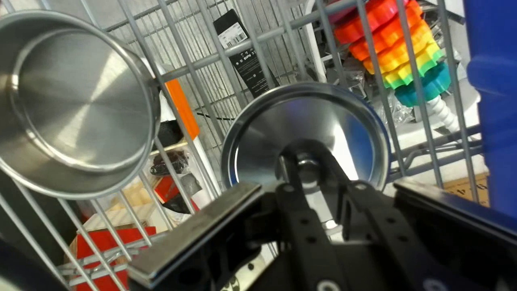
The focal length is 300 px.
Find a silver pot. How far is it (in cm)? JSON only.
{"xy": [76, 104], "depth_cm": 17.6}
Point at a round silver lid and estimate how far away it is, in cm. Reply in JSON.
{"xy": [262, 133], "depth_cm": 18.6}
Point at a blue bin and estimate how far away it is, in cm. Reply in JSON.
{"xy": [496, 121], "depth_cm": 19.4}
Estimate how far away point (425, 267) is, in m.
0.08
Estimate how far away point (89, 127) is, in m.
0.18
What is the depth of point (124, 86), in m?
0.17
